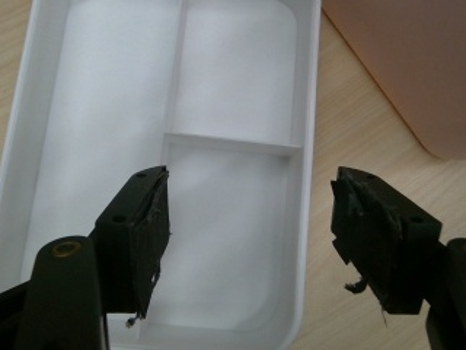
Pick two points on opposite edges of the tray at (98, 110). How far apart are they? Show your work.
True size: about 15.6 cm
Edges: (1, 161), (311, 180)
Size in the image = sqrt((311 - 1)^2 + (180 - 161)^2) = 311 px
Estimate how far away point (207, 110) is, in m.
0.193
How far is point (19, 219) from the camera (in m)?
0.171
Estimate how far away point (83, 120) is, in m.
0.189
